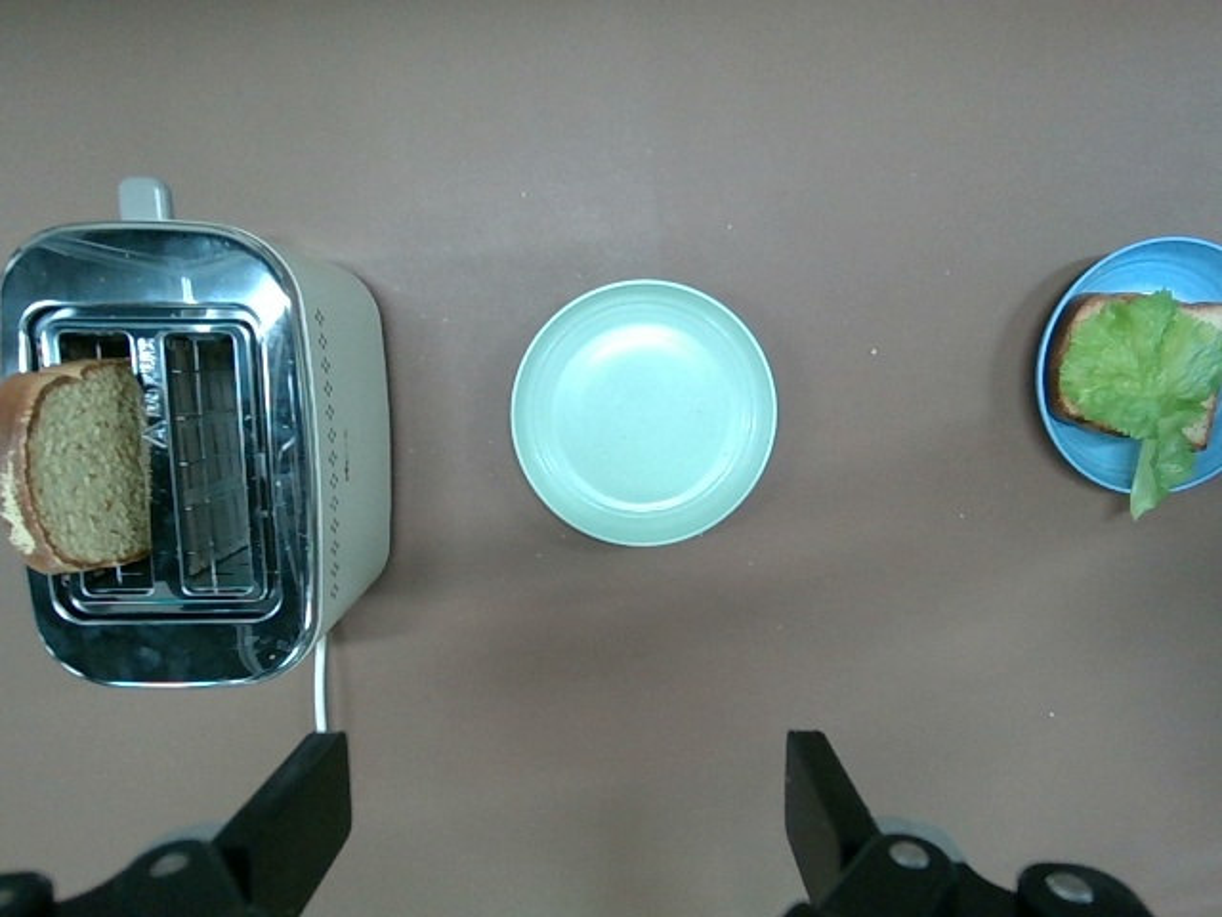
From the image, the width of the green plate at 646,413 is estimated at 20.0 cm.
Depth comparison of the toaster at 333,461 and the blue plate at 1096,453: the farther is the blue plate.
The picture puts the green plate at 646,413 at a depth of 57.1 cm.
